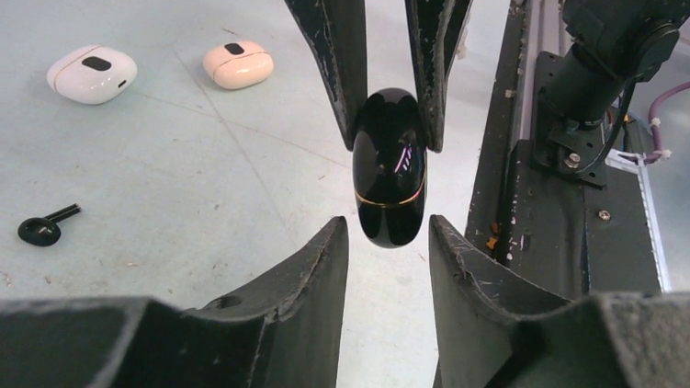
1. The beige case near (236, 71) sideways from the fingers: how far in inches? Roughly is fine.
Left by 5 inches
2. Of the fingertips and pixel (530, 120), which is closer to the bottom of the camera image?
The fingertips
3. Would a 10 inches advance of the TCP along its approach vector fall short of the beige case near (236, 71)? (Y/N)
N
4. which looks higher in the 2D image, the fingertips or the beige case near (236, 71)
The beige case near (236, 71)
